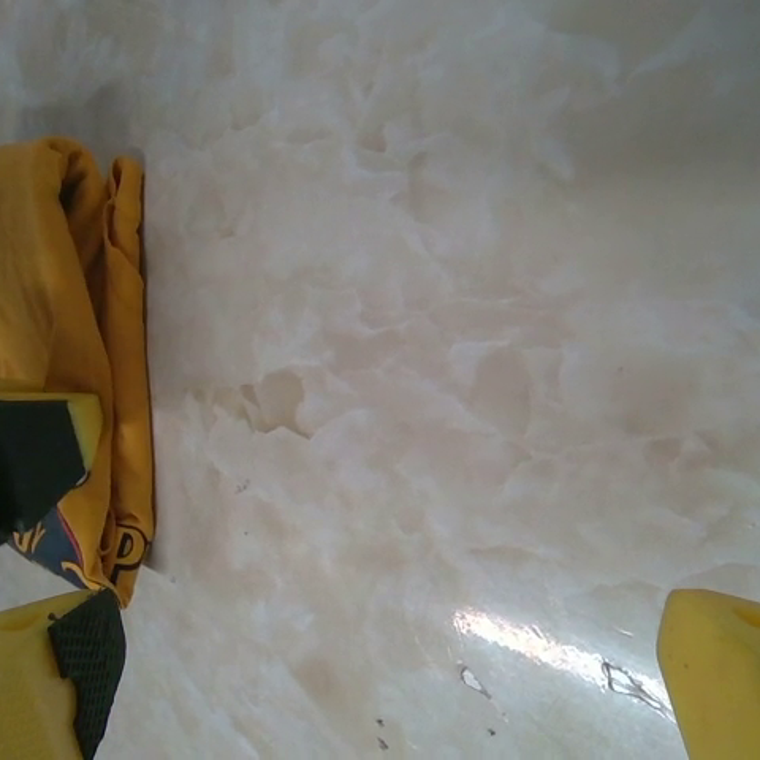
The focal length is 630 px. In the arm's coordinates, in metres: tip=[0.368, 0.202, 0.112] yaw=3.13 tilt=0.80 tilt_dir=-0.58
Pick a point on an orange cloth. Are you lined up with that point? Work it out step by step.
Orange cloth: pixel (29, 236)
Going straight down, the gripper lands at: (627, 500)
Error right in the picture ~ -0.248 m
Error up in the picture ~ 0.095 m
Picture right, in the arm's axes = (cos(yaw), sin(yaw)) = (cos(3.13), sin(3.13)) = (-1.000, 0.012)
Picture up, in the arm's axes = (-sin(yaw), cos(yaw)) = (-0.012, -1.000)
Move = error right * picture right + error up * picture up = -0.248 * (-1.000, 0.012) + 0.095 * (-0.012, -1.000) = (0.247, -0.098) m
Target = tip + move = (0.368, 0.202) + (0.247, -0.098) = (0.615, 0.104) m
Distance to move = sqrt(0.247**2 + (-0.098)**2) = 0.266 m
Lined up (within 0.02 m)? 0.266 >= 0.02, so no
